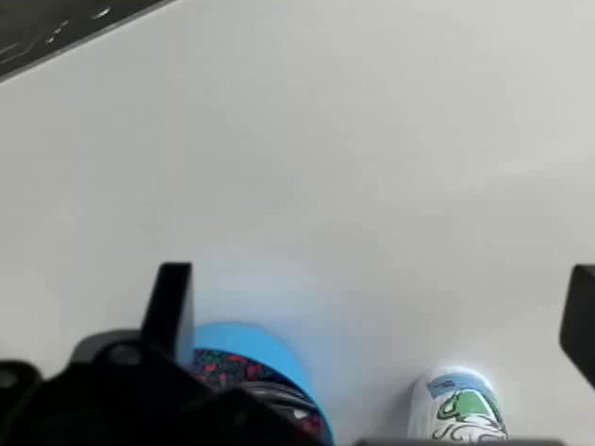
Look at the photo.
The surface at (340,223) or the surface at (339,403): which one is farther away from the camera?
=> The surface at (339,403)
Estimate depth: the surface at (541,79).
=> 41.4 centimeters
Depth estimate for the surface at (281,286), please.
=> 50.7 centimeters
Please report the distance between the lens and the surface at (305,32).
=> 41.7 centimeters
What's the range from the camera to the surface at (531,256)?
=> 47.0 centimeters
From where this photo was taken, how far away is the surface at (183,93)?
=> 44.5 centimeters
